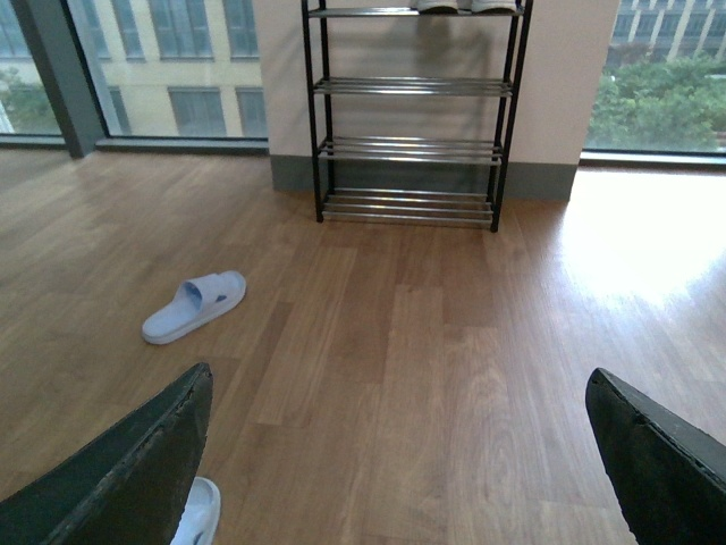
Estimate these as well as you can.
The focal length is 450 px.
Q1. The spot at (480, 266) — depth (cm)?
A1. 108.4 cm

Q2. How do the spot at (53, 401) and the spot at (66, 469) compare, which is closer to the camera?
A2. the spot at (66, 469)

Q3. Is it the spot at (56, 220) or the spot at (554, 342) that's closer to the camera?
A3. the spot at (554, 342)

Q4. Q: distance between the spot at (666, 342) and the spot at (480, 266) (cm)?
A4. 40.6 cm

